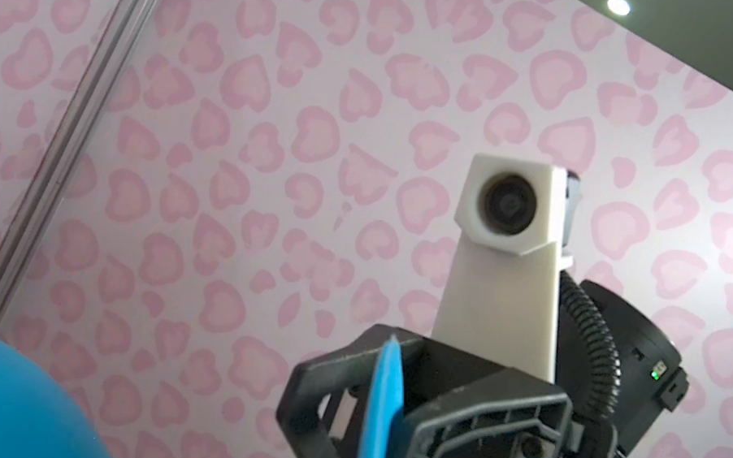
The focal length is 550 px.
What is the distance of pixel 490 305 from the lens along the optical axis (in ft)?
0.70

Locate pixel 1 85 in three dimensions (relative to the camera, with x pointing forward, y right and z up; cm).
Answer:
(61.8, -42.3, 15.4)

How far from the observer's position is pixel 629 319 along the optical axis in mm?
261

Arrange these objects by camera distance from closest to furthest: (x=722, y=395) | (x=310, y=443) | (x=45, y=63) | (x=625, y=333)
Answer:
(x=310, y=443) → (x=625, y=333) → (x=45, y=63) → (x=722, y=395)

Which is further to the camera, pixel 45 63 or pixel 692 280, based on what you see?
pixel 692 280

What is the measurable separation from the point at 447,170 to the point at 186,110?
0.37 meters

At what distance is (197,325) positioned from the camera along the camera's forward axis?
0.78 m

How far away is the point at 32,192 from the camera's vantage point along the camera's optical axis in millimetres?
746

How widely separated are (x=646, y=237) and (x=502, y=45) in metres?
0.30

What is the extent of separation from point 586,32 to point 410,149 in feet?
0.86

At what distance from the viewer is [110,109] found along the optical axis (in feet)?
2.51

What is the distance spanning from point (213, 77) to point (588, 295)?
627 mm

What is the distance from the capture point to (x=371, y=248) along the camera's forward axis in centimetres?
75.6

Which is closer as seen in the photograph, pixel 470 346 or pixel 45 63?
pixel 470 346

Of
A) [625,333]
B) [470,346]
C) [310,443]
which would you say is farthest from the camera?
[625,333]

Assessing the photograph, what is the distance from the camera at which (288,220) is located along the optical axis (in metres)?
0.76

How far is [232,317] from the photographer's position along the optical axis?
773 millimetres

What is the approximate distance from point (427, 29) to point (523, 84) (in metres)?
0.14

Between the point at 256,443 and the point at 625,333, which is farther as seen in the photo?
the point at 256,443

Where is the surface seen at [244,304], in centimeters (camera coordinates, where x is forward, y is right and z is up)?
(77.1, -17.7, -10.3)

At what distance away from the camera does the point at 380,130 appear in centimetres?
74.7

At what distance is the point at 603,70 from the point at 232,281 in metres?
0.56

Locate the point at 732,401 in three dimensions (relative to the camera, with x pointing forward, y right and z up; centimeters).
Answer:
(71.4, 46.8, -20.8)
